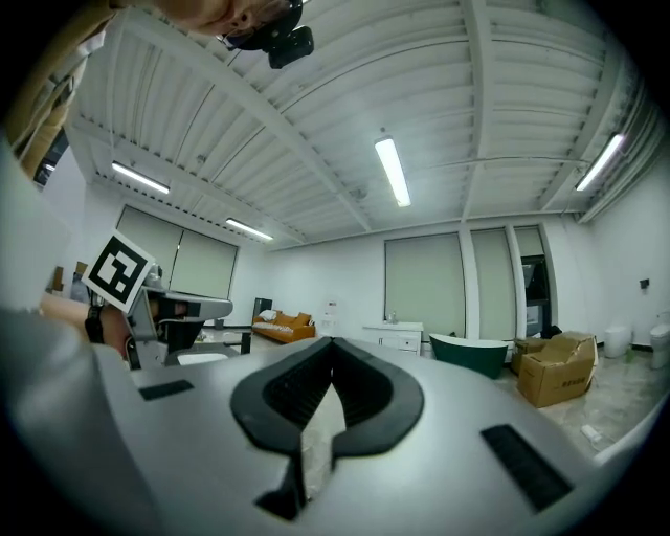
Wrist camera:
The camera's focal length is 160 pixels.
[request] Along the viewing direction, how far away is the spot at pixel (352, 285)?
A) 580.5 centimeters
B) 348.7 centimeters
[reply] B
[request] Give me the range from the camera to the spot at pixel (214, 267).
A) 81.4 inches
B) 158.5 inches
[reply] B
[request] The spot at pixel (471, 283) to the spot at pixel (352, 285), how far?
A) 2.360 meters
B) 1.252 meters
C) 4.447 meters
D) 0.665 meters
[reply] A
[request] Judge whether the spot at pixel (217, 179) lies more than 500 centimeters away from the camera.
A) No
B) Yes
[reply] A
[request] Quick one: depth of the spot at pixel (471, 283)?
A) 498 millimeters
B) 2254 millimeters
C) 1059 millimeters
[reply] B
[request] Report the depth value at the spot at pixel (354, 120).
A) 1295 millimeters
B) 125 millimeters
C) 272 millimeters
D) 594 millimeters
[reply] A
